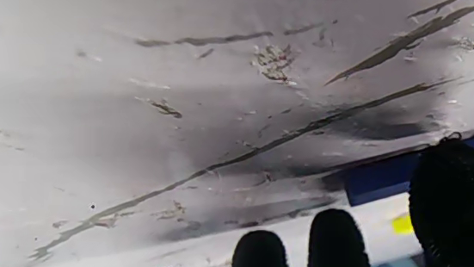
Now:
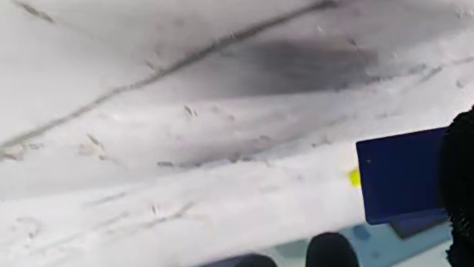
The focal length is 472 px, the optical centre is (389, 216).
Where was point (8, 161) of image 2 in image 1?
[97, 227]
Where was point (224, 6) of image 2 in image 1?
[330, 96]
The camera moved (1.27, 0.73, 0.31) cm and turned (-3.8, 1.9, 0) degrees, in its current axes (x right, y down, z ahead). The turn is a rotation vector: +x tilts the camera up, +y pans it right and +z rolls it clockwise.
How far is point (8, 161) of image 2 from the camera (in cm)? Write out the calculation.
Match in image 1: (97, 227)
Lens distortion: small
Without the rotation = (97, 227) rotated by (3.8, -1.9, 0) degrees = (75, 196)
Disparity in x = 75 - 8 = 67 px
Pixels from centre = 75 - 389 = -314 px
Depth = (focal length · move right - pixels from centre · move ahead) / disparity = (472 · 1.27 - (-314) · 0.31) / 67 = (599.44 - (-97.34)) / 67 = 696.78 / 67 = 10.4 cm
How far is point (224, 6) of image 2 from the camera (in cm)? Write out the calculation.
Match in image 1: (330, 96)
Lens distortion: small
Without the rotation = (330, 96) rotated by (3.8, -1.9, 0) degrees = (313, 61)
Disparity in x = 313 - 224 = 89 px
Pixels from centre = 313 - 389 = -76 px
Depth = (focal length · move right - pixels from centre · move ahead) / disparity = (472 · 1.27 - (-76) · 0.31) / 89 = (599.44 - (-23.56)) / 89 = 623 / 89 = 7.0 cm
